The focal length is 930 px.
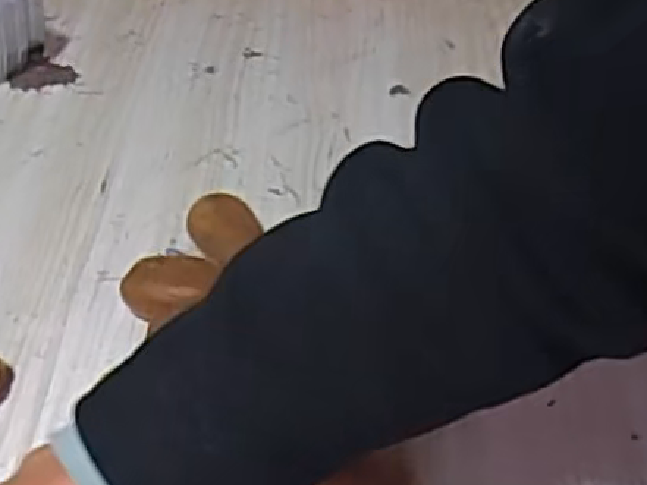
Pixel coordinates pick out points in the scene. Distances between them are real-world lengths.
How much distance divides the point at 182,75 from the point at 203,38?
0.178ft

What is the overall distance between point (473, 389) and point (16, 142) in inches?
20.88

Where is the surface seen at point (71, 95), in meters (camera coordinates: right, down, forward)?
(-0.230, -0.134, 0.830)

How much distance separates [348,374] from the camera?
35.0cm

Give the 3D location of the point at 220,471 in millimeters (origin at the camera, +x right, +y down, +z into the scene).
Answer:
(-39, 87, 351)

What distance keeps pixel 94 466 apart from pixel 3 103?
55.8 cm

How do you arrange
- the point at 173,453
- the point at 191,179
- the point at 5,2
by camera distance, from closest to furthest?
1. the point at 173,453
2. the point at 191,179
3. the point at 5,2

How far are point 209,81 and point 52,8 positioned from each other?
0.20 m

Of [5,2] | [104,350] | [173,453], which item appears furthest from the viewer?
[5,2]

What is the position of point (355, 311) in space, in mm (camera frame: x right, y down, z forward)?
(11, 26, 351)

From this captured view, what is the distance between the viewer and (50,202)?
724 mm

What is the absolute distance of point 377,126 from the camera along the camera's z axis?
2.656ft

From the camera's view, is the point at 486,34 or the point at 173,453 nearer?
the point at 173,453

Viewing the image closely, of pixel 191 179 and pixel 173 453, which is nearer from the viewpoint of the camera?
pixel 173 453

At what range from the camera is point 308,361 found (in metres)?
0.35

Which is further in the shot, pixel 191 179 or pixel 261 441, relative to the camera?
pixel 191 179

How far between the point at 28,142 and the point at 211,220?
21.2 cm

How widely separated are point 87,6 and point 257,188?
0.33 metres

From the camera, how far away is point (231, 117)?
0.81 m

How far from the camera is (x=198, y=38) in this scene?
0.89m

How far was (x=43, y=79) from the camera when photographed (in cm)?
84.3

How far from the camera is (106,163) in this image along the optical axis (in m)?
0.76

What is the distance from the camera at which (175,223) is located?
0.71 meters
